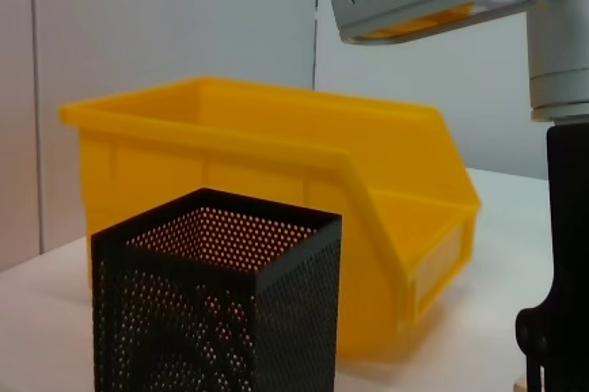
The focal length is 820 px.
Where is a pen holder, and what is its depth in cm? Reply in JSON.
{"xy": [212, 335], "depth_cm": 29.6}
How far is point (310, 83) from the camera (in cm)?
91.8
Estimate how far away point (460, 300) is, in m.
0.53
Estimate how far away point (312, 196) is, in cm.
42.3
